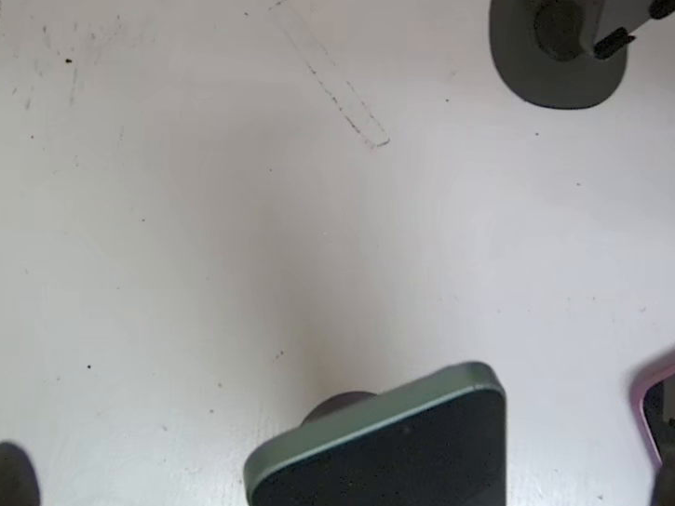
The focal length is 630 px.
From the viewpoint of this photo, the spot at (40, 390) is 301 mm away.
The distance between the camera and the spot at (178, 142) comes out to 304 mm.
The z-distance from the camera to the spot at (367, 368) is 321 mm.
Along the camera's viewing axis, the spot at (256, 142) is 310 mm out.
From the lens, the spot at (47, 99) is about 295 mm away.
Relative to the camera, the spot at (637, 218) sits at a depth of 338 mm.
The spot at (170, 389) has a depth from the camera of 309 mm.
